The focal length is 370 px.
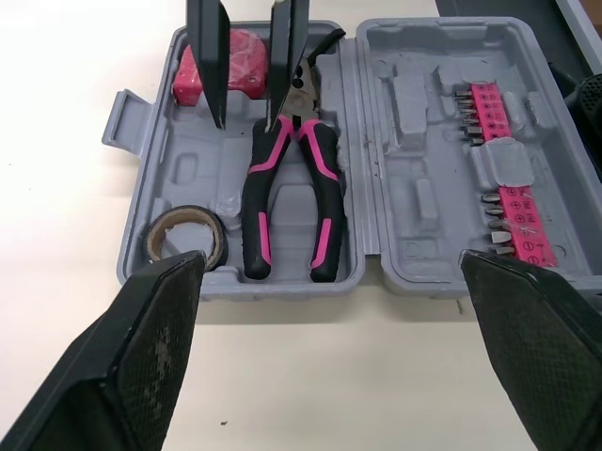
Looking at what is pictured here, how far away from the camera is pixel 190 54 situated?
0.245 metres

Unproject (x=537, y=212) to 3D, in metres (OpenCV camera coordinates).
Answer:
(0.119, -0.008, 0.188)

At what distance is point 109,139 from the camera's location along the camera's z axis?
0.642 feet

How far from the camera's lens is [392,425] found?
16.4 centimetres

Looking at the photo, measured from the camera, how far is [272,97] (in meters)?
0.166

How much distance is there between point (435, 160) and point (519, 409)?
170 millimetres

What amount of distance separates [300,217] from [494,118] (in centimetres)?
12.9

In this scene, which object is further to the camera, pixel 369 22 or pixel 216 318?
pixel 369 22

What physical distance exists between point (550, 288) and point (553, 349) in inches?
0.43

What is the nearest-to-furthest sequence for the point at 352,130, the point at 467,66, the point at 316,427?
the point at 316,427
the point at 352,130
the point at 467,66

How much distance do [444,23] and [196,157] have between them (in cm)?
19.2

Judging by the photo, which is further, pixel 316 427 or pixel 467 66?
pixel 467 66

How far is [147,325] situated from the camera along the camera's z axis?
64mm

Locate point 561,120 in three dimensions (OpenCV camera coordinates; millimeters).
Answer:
(148, -62, 212)

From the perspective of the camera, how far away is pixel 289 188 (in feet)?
0.702

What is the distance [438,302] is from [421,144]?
0.092m

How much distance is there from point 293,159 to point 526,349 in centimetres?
17.5

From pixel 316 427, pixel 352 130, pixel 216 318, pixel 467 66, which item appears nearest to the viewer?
pixel 316 427

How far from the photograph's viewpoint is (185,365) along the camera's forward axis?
0.274 ft

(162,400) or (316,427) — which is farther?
(316,427)

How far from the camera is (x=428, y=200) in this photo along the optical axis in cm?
20.0

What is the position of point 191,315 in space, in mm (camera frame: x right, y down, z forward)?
(-27, 21, 89)

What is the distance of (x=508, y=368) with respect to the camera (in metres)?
0.078
